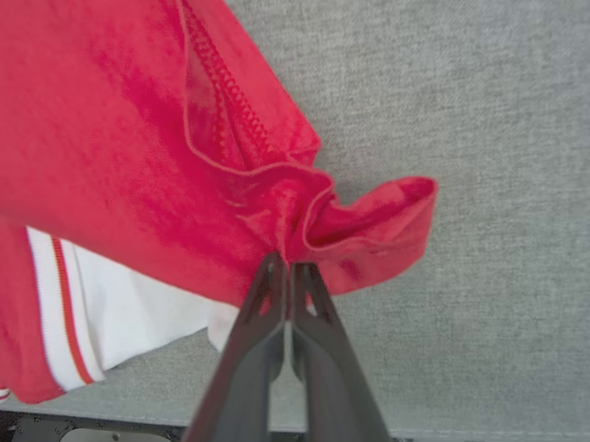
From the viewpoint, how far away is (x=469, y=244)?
14.0cm

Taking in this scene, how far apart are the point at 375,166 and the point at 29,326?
0.146 metres

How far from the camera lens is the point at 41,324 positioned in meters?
0.146

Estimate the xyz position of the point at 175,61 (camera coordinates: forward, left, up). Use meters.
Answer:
(0.118, 0.037, 0.049)

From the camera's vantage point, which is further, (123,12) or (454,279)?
(454,279)

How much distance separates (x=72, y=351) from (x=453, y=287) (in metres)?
0.147

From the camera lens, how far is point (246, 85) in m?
0.121

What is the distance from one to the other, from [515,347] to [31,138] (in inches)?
7.19

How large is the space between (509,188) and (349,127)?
0.057m

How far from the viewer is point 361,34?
132 mm

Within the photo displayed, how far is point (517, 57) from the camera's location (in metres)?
0.127

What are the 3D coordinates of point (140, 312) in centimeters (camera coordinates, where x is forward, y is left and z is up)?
(14.6, 5.9, -3.5)

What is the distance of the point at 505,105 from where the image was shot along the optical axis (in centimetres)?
13.0

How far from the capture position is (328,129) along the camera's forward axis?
0.139 meters

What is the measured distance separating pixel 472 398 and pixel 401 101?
0.112 meters

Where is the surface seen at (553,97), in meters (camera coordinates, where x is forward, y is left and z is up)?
(0.128, -0.082, 0.039)

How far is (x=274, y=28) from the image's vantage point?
5.34 inches

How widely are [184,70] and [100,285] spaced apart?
0.087 m

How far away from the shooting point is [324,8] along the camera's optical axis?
0.434 ft

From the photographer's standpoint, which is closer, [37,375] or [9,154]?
[9,154]
